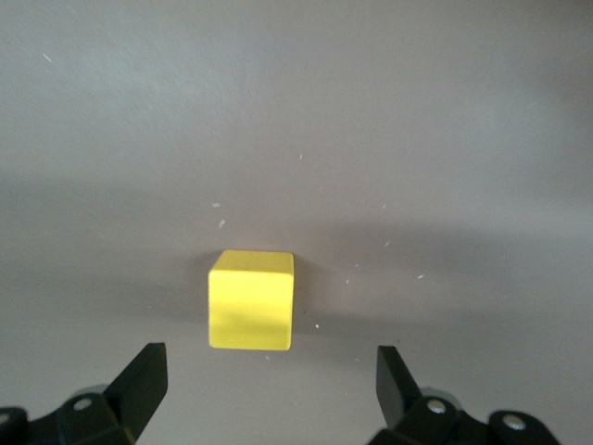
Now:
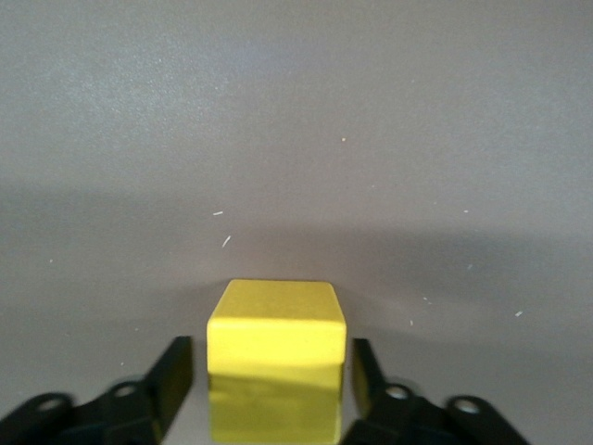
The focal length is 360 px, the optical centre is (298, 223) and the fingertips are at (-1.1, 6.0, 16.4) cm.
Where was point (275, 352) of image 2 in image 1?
[251, 290]
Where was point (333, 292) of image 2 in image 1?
[291, 258]
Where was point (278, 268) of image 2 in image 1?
[257, 243]
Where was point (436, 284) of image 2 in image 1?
[364, 255]
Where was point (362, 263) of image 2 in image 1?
[314, 240]
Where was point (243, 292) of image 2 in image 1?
[232, 257]
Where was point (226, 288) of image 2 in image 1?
[221, 255]
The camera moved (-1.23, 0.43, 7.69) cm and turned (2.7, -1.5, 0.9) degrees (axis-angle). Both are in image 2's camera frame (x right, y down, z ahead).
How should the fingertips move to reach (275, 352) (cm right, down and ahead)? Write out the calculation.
In image 1: (251, 290)
Lens distortion: small
Without the rotation = (251, 290) rotated by (-2.7, 1.5, -0.9) degrees = (261, 308)
Disparity in y = 308 - 352 = -44 px
Pixels from centre = 308 - 223 = 85 px
Depth = (focal length · move down - pixels from centre · move ahead) / disparity = (360 · 0.43 - 85 · 7.69) / (-44) = (154.8 - 653.65) / (-44) = -498.85 / (-44) = 11.3 cm
Right of the camera = (x - centre x) · depth / focal length = (275 - 298) · 11.3 / 360 = -0.7 cm
Down from the camera = (y - centre y) · depth / focal length = (352 - 223) · 11.3 / 360 = 4.0 cm
Offset = (right, down, depth) - fingertips = (-0.7, 4.0, 11.3) - (-1.1, 6.0, 16.4) = (0.4, -2.0, -5.1) cm
Between the fingers? no
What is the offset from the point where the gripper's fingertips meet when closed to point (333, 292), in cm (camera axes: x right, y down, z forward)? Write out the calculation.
In image 1: (291, 258)
Lens distortion: small
Without the rotation = (291, 258) rotated by (-2.7, 1.5, -0.9) degrees = (301, 275)
Disparity in x = 301 - 333 = -32 px
Pixels from centre = 301 - 298 = 3 px
Depth = (focal length · move right - pixels from centre · move ahead) / disparity = (360 · (-1.23) - 3 · 7.69) / (-32) = (-442.8 - 23.07) / (-32) = -465.87 / (-32) = 14.6 cm
Right of the camera = (x - centre x) · depth / focal length = (333 - 298) · 14.6 / 360 = 1.4 cm
Down from the camera = (y - centre y) · depth / focal length = (292 - 223) · 14.6 / 360 = 2.8 cm
Offset = (right, down, depth) - fingertips = (1.4, 2.8, 14.6) - (-1.1, 6.0, 16.4) = (2.5, -3.2, -1.8) cm
Between the fingers? no
